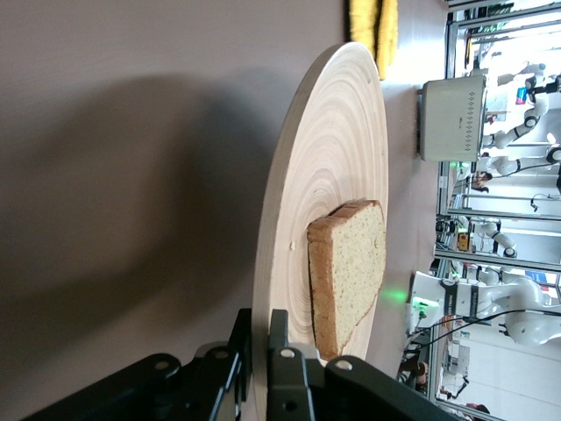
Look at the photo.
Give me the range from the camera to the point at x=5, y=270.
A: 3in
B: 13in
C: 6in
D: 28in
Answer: C
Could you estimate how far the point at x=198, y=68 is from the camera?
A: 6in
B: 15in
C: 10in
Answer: C
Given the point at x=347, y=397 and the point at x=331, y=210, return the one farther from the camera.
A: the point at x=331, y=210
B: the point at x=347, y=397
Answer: A
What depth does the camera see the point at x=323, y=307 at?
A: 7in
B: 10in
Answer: B
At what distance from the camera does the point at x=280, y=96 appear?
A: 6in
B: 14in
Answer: B
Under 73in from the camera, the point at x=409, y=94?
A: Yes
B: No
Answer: A
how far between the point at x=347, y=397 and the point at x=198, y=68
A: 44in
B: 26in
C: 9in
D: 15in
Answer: C
